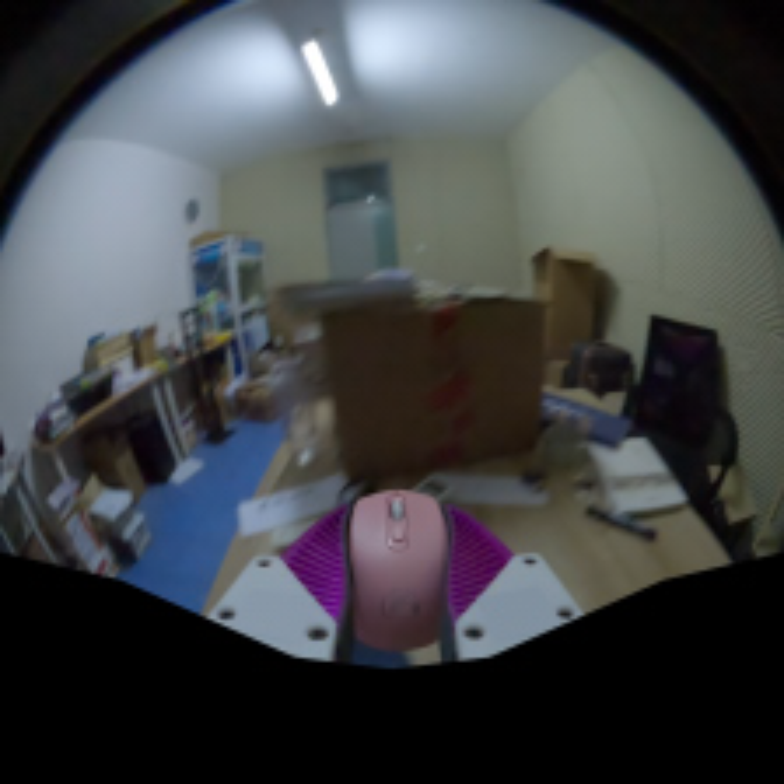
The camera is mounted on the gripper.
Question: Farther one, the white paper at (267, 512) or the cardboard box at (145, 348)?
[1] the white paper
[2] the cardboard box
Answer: 2

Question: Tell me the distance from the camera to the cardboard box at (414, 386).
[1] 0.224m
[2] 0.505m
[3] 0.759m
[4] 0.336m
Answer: 2

